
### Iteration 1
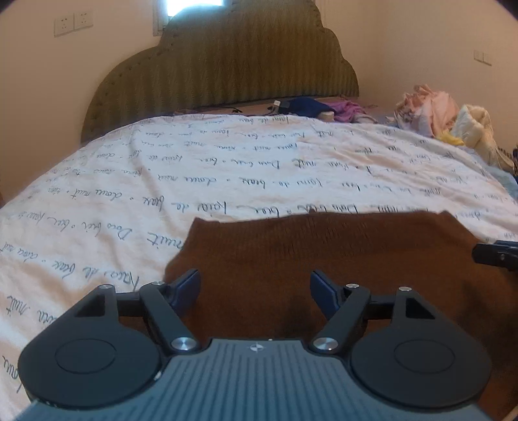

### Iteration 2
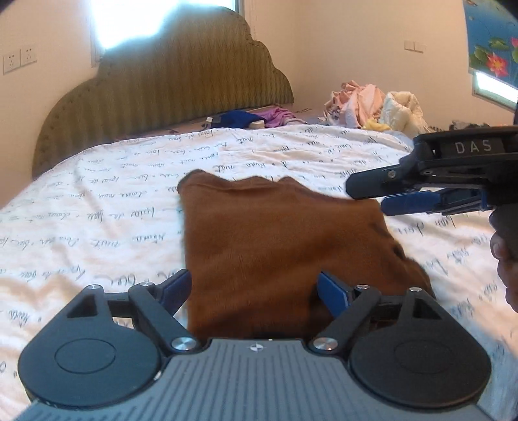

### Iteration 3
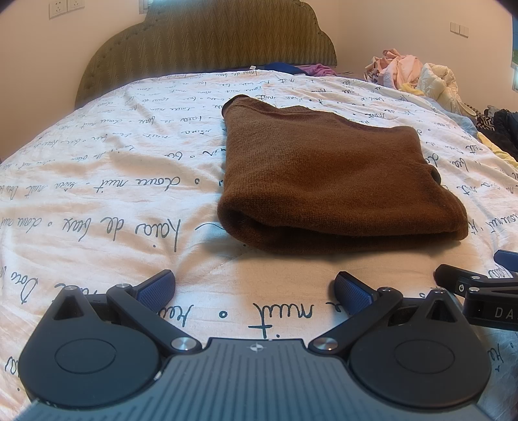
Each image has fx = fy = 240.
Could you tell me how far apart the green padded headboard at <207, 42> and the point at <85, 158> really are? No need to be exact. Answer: ~112 cm
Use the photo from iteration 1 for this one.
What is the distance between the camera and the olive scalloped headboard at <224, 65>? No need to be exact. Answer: ~97 cm
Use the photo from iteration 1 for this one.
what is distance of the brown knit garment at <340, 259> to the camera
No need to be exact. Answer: ~21 cm
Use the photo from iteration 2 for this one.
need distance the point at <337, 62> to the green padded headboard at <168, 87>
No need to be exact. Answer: ~153 cm
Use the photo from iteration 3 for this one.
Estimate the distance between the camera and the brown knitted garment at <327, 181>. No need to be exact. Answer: ~16 cm
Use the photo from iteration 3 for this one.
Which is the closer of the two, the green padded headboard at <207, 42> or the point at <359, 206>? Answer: the point at <359, 206>
